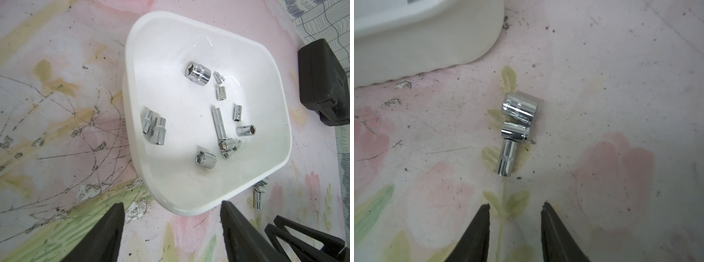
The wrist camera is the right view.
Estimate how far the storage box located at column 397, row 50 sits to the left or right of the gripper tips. left 7.4 centimetres
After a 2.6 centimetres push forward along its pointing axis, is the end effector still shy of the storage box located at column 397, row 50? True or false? true
